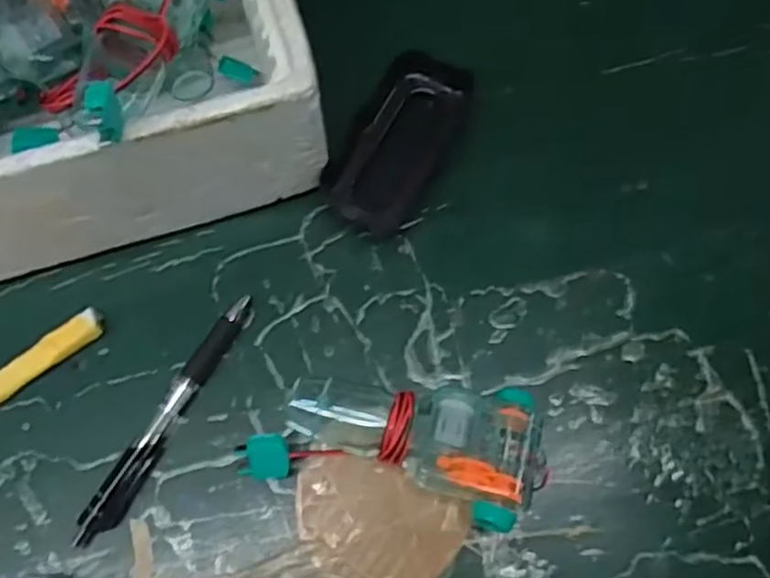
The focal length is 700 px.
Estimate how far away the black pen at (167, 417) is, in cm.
36.0
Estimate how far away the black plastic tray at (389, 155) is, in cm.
40.4
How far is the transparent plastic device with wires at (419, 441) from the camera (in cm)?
34.4
